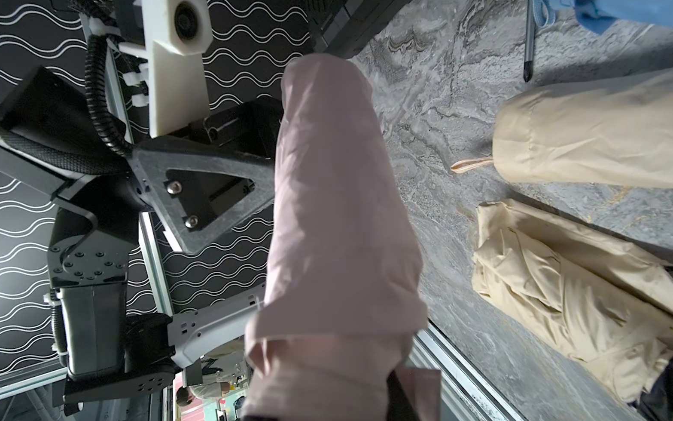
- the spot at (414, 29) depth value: 36.0 centimeters.
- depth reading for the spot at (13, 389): 60.3 centimeters.
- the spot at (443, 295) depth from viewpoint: 38.9 centimeters.
